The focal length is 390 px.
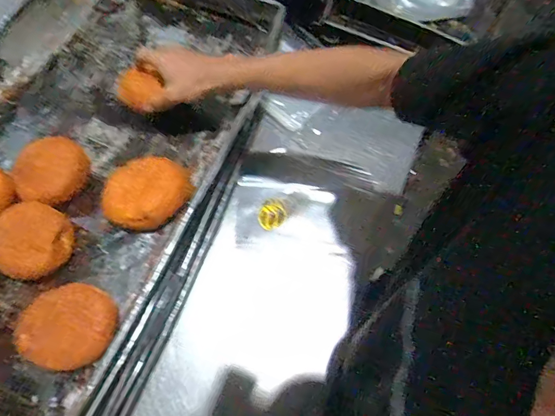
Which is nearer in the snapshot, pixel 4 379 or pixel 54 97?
pixel 4 379

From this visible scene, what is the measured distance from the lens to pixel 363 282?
633mm

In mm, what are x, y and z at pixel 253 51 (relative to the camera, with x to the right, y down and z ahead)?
(-41, -264, 660)

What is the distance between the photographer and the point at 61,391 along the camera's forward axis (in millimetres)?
445

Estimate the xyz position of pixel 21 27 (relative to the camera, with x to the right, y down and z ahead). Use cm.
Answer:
(-38.9, -27.3, 59.5)

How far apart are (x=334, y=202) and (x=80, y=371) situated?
0.45 metres

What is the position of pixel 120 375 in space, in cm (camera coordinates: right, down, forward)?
(-19.5, 21.0, 49.0)

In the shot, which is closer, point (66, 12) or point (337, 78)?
point (337, 78)

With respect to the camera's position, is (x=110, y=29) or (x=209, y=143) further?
(x=110, y=29)

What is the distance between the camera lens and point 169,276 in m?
0.52

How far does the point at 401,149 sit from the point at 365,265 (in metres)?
0.23

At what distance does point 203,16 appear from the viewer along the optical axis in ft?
2.08

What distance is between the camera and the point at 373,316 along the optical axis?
585 mm

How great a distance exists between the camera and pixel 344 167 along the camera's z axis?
0.72m

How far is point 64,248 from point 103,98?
0.24 m

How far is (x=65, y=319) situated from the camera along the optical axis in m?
0.43

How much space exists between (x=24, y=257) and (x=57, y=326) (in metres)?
0.10

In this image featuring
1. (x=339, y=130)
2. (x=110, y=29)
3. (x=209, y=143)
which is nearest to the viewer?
(x=209, y=143)

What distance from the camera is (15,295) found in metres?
0.48

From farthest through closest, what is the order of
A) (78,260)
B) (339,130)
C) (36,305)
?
(339,130), (78,260), (36,305)

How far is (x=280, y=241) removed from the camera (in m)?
0.68

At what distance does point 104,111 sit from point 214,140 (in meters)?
0.17

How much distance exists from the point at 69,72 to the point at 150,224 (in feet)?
1.01
